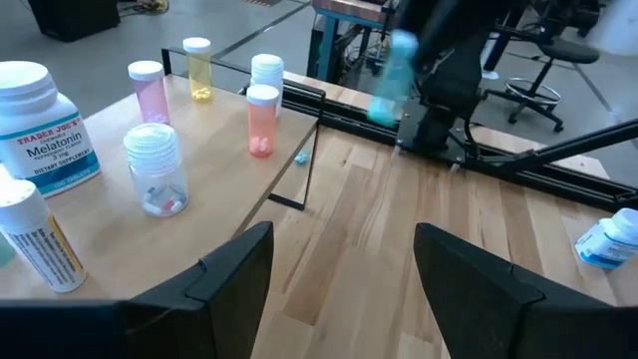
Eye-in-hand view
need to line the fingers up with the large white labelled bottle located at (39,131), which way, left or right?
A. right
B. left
B
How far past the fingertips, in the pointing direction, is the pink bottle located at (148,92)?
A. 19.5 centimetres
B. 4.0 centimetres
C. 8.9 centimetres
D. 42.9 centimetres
A
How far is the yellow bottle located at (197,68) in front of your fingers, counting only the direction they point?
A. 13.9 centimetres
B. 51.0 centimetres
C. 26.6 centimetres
C
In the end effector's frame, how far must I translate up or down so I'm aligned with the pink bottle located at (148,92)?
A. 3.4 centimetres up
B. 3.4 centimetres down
A
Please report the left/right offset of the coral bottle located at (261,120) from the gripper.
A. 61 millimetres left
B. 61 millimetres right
A
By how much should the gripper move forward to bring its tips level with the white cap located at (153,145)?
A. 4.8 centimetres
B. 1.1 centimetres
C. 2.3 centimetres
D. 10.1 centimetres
D
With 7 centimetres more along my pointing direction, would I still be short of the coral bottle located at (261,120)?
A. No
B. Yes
B
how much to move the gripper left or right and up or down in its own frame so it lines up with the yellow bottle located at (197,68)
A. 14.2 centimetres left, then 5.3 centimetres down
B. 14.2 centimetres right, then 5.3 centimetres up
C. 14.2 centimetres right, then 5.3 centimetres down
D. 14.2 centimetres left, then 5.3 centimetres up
D
